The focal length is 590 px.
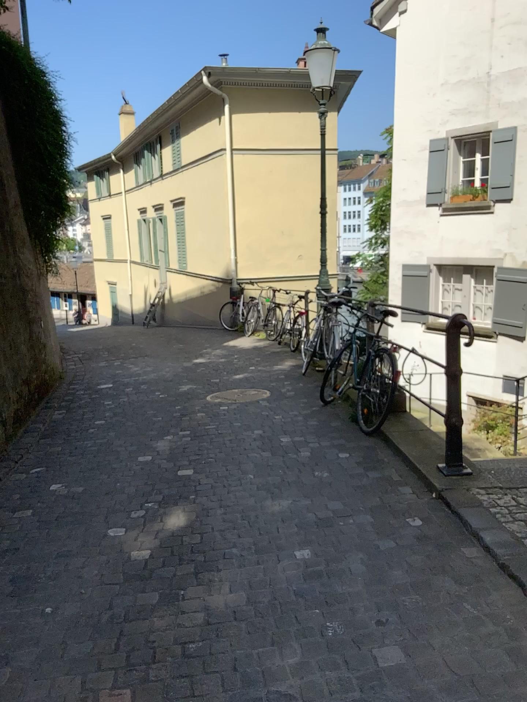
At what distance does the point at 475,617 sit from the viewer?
2219 millimetres

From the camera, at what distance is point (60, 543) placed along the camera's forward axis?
309cm

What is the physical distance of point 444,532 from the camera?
2.89m

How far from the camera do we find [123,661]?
2.12 metres

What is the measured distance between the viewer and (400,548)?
277 centimetres

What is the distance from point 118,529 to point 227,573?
82 cm

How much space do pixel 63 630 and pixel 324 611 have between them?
103 cm

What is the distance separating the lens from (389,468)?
12.6 feet

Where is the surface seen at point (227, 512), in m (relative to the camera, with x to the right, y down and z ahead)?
(-0.21, 0.92, 3.32)

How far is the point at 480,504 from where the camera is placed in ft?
10.2

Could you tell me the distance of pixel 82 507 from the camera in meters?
3.54

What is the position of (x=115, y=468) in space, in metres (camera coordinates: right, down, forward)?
(-1.06, 0.85, 4.20)

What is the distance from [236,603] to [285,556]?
0.42m

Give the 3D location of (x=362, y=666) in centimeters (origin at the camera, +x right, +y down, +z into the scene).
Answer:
(33, 108, 200)

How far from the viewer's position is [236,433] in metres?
4.94

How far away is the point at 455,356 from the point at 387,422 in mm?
1506
